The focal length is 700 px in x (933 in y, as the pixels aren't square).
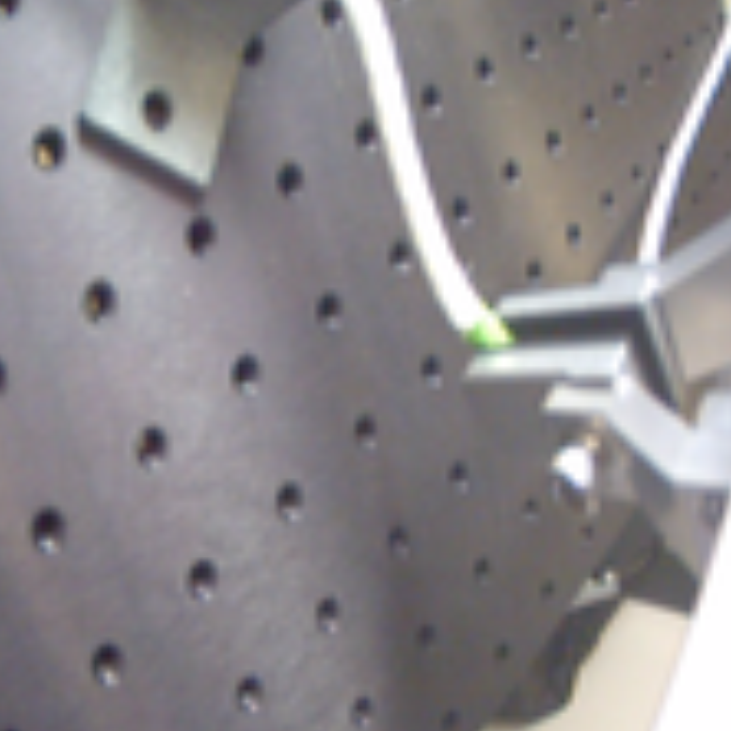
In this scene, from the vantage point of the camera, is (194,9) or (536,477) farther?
(536,477)

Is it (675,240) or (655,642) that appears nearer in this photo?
(675,240)

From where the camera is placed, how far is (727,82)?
1.048 feet

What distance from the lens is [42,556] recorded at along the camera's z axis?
12.4 cm

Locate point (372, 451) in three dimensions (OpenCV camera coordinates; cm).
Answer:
(0.2, 1.6, 17.5)

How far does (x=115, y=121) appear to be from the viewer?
0.13 meters

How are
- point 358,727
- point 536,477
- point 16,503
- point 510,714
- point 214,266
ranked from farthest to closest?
point 510,714 > point 536,477 > point 358,727 > point 214,266 > point 16,503

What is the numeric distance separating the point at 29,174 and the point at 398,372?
98mm

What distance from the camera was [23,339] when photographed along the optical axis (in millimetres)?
121

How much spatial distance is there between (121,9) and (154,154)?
0.079 ft

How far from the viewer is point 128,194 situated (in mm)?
134

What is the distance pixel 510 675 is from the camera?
212 mm

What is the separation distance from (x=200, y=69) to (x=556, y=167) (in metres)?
0.13

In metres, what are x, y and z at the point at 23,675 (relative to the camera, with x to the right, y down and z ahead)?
(-0.068, 0.046, 0.120)

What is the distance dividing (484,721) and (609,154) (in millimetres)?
157

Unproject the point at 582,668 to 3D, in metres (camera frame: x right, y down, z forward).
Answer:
(0.419, 0.436, 1.240)

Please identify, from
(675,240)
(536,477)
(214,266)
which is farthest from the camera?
(675,240)

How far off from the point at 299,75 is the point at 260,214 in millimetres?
28

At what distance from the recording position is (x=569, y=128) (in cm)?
22.6

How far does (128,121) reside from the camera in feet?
0.42

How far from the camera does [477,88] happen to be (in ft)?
0.65

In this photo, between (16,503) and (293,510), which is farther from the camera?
(293,510)

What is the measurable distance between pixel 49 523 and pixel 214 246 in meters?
0.06
